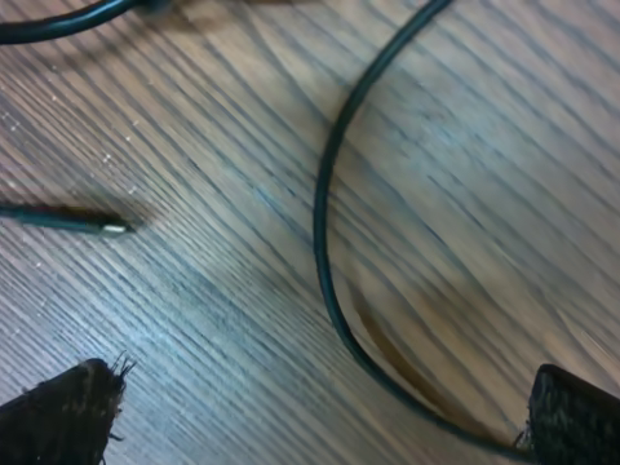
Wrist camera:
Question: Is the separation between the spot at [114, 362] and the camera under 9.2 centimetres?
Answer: no

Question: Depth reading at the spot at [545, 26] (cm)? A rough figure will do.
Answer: 12

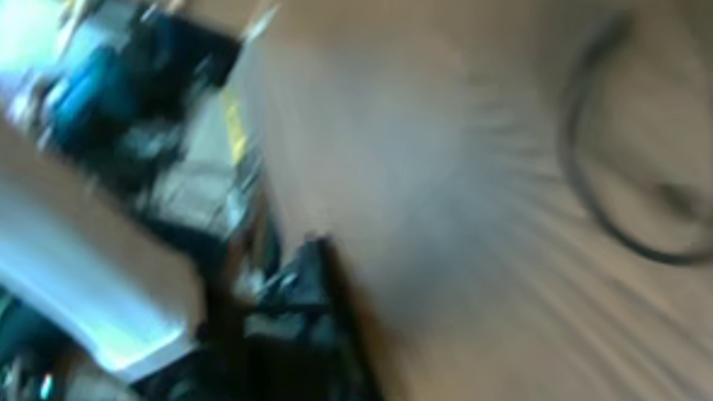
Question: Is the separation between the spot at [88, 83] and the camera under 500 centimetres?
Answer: yes

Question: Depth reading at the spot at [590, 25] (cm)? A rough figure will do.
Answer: 47

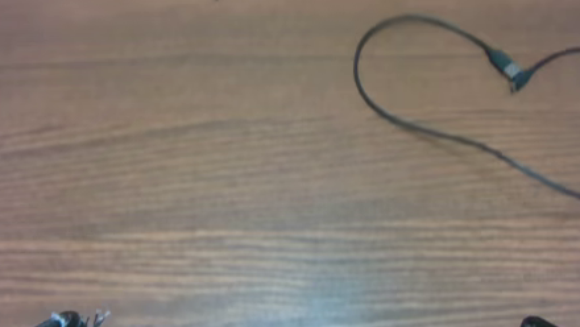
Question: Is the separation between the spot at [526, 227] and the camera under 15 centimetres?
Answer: no

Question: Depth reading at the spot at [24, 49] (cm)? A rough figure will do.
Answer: 49

